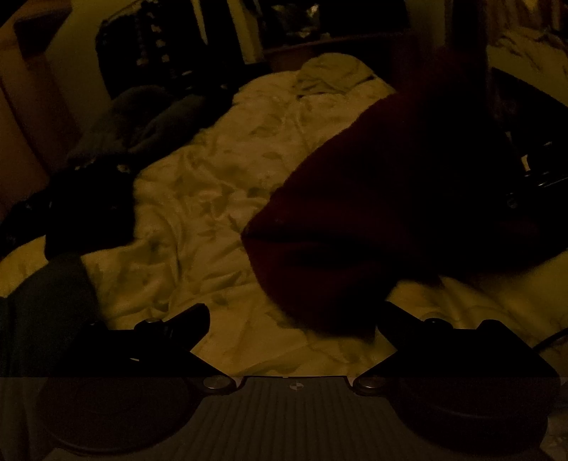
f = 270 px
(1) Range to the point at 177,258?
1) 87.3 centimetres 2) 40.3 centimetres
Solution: 2
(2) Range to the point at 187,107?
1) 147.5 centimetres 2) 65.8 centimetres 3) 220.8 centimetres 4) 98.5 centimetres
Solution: 2
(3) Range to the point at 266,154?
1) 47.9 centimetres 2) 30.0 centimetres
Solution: 1
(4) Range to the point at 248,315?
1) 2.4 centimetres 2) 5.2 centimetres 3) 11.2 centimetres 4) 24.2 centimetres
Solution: 4
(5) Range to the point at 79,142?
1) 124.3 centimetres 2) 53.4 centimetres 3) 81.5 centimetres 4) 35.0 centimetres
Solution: 2
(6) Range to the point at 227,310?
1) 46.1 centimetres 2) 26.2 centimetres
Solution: 2
